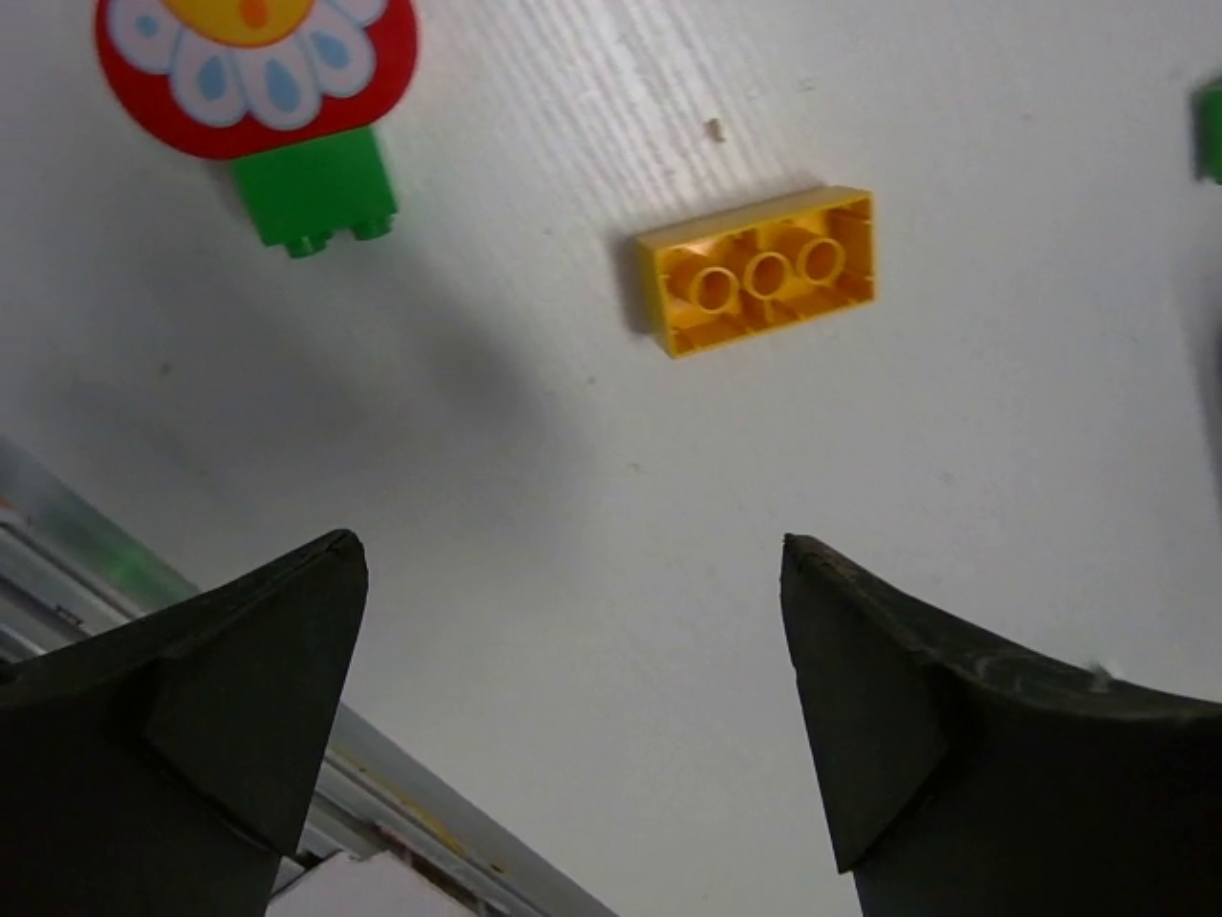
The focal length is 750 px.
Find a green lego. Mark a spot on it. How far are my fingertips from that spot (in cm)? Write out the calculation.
Where the fingertips would meet: at (569, 550), depth ≈ 14.9 cm
Green lego: at (312, 190), depth ≈ 16.5 cm
Ahead = object depth − fingertip depth = 16.5 − 14.9 = 1.6 cm
Right of the fingertips ≈ -5.8 cm
Down from the fingertips ≈ -7.8 cm
Total distance = √(ahead² + right² + down²) = √(1.6² + (-5.8)² + (-7.8)²) = 9.9 cm
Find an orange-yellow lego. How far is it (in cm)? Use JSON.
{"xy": [770, 266], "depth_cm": 21.3}
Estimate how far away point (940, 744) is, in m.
0.079
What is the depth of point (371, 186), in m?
0.168
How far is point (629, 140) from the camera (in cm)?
20.5
